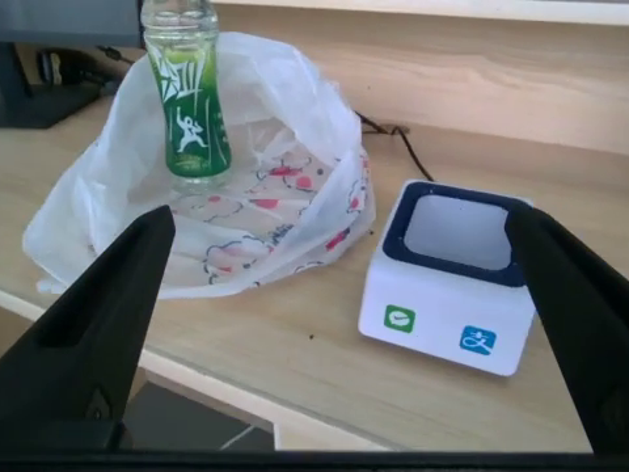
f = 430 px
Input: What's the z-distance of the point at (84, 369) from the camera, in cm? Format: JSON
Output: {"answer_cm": 7.2}
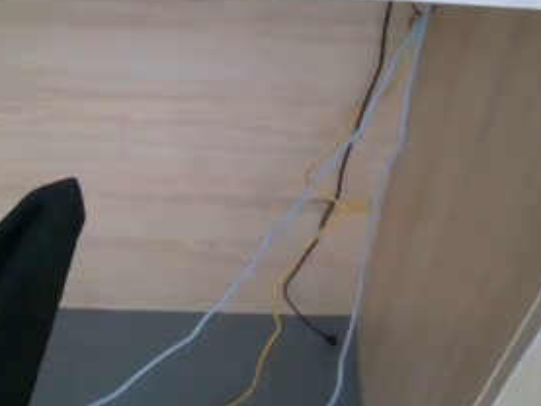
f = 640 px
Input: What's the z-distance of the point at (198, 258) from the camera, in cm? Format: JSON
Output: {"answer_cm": 117.8}
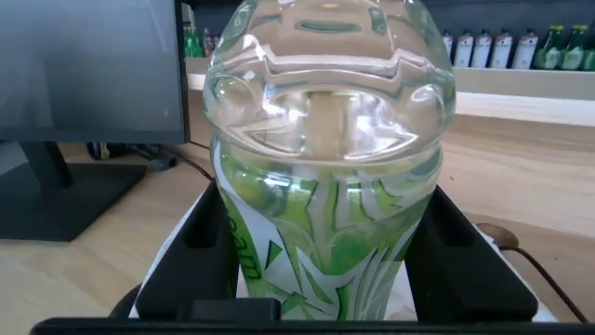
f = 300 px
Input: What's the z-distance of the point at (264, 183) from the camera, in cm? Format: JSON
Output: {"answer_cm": 7.2}
